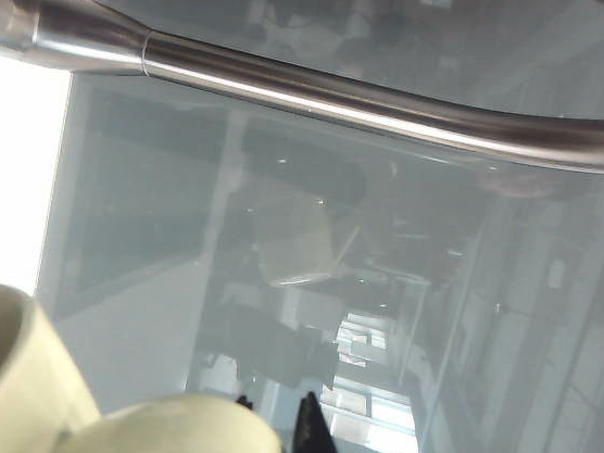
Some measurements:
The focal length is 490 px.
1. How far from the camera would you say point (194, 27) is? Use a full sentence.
Seen from the camera, point (194, 27) lies at a depth of 334 mm.
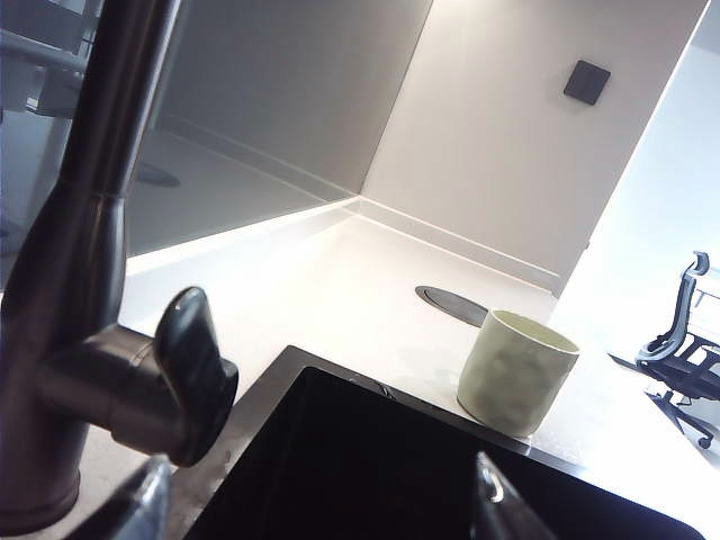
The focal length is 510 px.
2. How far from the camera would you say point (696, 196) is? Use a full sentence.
Seen from the camera, point (696, 196) lies at a depth of 3298 mm.
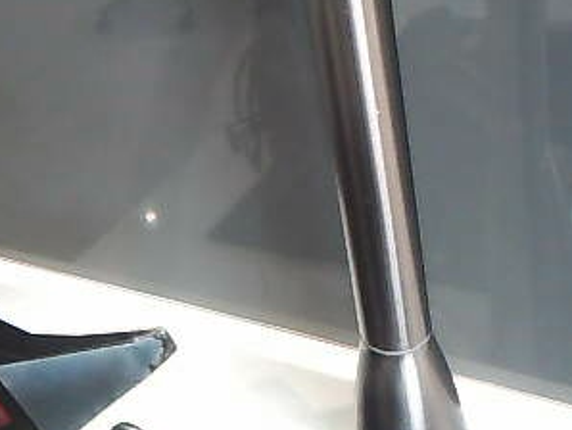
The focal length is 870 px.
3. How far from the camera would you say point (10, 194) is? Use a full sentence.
Seen from the camera, point (10, 194) lies at a depth of 503 mm.
